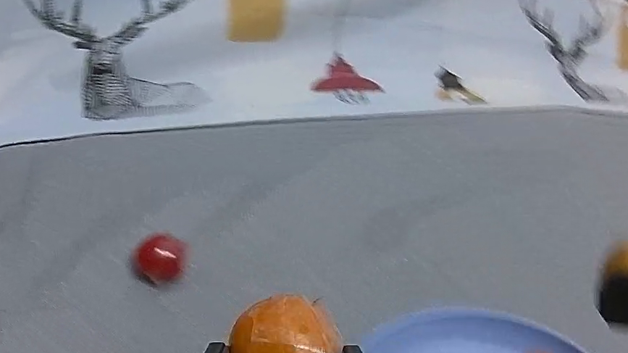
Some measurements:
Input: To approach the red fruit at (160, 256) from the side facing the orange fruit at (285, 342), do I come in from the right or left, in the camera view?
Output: right
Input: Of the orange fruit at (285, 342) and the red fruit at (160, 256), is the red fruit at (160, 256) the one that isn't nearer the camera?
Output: yes
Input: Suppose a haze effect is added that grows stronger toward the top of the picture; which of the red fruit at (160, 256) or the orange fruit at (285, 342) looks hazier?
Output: the red fruit
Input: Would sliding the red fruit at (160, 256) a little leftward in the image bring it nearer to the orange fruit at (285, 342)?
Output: no
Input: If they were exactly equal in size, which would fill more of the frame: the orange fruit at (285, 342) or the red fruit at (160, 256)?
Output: the orange fruit
